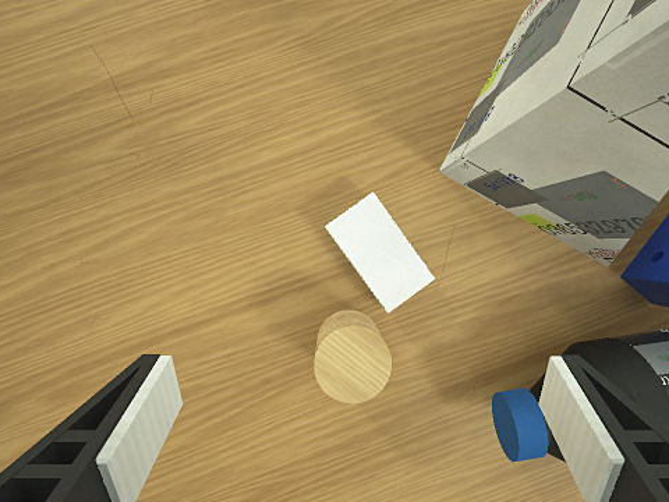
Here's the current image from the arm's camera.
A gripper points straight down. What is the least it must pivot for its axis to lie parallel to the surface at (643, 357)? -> roughly 29 degrees
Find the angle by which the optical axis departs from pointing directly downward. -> roughly 1 degree
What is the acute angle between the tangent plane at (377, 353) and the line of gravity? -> roughly 90 degrees
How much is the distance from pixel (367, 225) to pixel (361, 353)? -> roughly 0.060 m
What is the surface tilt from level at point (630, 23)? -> roughly 90 degrees
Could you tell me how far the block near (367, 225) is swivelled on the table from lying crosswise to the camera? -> roughly 54 degrees
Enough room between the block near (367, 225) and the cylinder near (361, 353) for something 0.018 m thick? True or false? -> false
